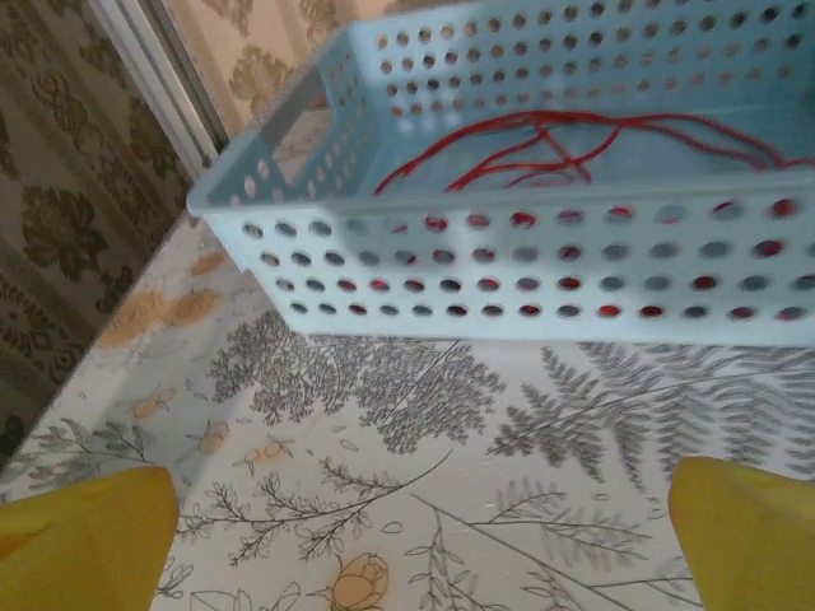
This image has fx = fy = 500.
Is the basket at column 703, row 264 less than 3.7 in from the gripper's fingertips?
a. Yes
b. No
b

